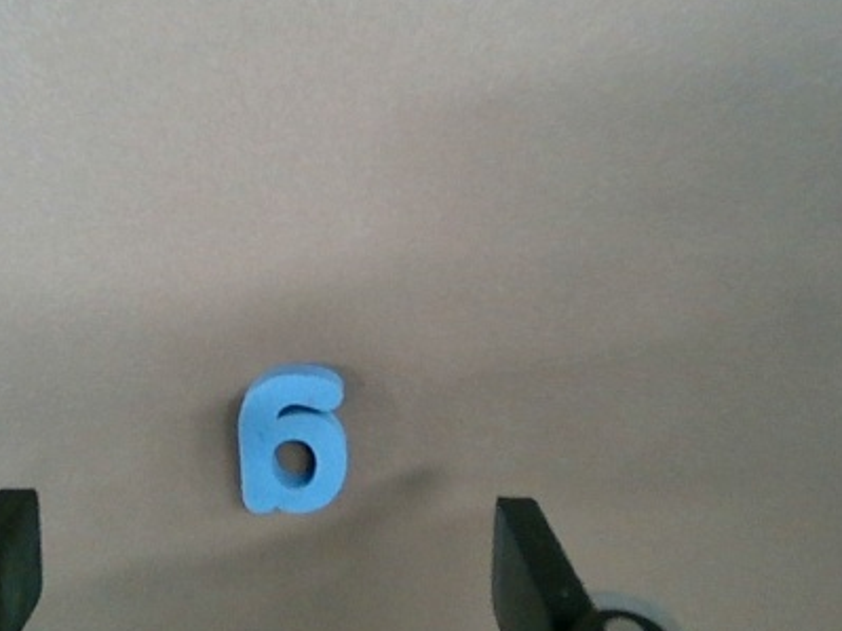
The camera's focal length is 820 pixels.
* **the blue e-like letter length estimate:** 3.3 cm
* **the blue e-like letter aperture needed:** 2.3 cm
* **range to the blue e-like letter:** 17.6 cm
